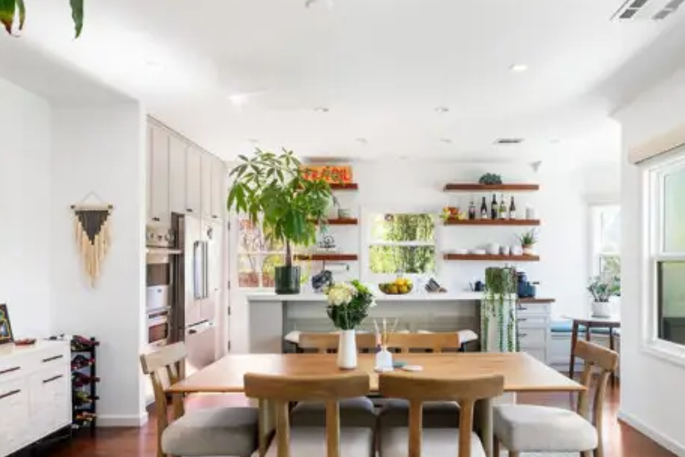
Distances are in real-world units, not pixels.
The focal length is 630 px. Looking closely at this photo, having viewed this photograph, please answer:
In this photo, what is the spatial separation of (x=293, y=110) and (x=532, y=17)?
2417 mm

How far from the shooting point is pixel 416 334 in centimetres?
368

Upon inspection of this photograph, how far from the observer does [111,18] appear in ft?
11.0

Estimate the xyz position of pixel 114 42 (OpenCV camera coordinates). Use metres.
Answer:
(-1.25, -1.02, 3.68)

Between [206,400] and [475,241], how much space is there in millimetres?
3839

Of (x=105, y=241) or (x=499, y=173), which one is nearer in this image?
(x=105, y=241)

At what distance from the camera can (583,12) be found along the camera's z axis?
10.4 ft

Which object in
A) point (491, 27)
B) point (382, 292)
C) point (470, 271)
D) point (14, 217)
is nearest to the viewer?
point (491, 27)

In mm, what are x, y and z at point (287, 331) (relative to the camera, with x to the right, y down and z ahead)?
(-492, 938, 5669)

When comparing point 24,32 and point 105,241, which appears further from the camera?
point 105,241

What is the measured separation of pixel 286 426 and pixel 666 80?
3.46 metres

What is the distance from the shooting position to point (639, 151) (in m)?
4.39

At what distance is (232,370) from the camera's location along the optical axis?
10.2ft

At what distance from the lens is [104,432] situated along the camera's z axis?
4.67 meters

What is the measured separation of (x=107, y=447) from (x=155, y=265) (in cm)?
156

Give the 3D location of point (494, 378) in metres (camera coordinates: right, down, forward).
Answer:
(0.56, 0.55, 2.23)

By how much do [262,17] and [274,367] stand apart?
69.5 inches

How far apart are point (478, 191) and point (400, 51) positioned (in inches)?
167

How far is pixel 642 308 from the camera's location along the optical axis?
4.46m

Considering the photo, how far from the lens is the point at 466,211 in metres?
7.78

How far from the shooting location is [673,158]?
410cm

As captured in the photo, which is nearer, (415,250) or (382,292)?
(382,292)

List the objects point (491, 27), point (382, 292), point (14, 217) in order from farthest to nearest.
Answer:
point (382, 292), point (14, 217), point (491, 27)
